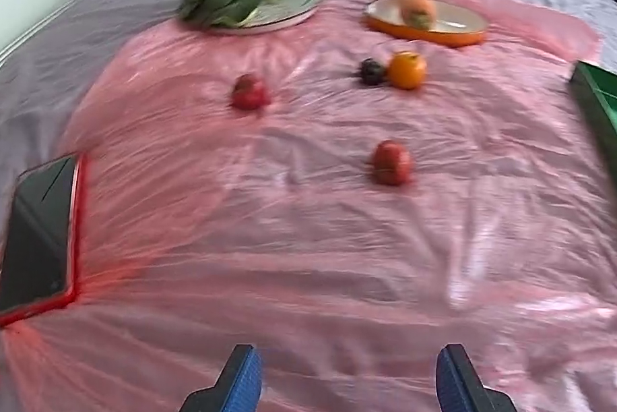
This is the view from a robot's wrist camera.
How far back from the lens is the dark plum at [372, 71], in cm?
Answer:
It's about 37.9cm away.
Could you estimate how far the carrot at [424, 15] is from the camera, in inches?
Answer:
Depth: 17.9in.
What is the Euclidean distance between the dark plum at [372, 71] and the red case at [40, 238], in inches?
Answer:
Best guess: 13.0in.
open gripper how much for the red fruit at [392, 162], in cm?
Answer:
roughly 3.1cm
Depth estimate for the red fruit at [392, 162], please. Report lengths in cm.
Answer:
Approximately 29.1cm.
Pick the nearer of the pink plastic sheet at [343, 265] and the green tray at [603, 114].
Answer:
The pink plastic sheet is nearer.
